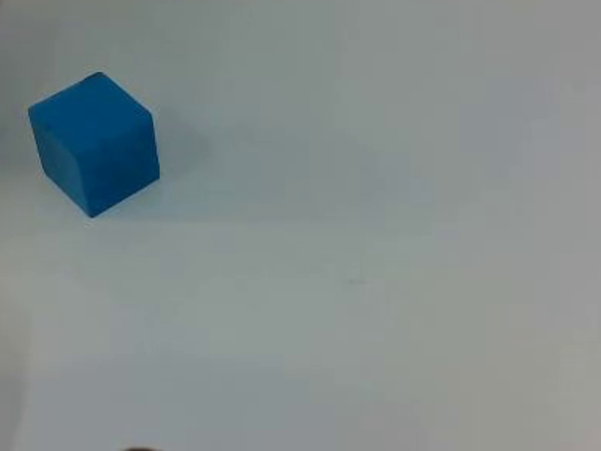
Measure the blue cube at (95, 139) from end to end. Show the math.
True span ≈ 6.6 cm
Edge pixels: (67, 89), (128, 196)
Span in the image = √((128 − 67)² + (196 − 89)²) = 123 px
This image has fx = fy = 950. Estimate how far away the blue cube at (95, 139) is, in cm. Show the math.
Depth = focal length × true span / span in the image = 950 × 6.6 / 123 = 51.0 cm
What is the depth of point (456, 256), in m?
0.494
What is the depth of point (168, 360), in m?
0.462
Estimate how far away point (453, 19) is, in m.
0.623
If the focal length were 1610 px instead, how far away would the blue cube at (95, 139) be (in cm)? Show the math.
Depth = focal length × true span / span in the image = 1610 × 6.6 / 123 = 86.4 cm
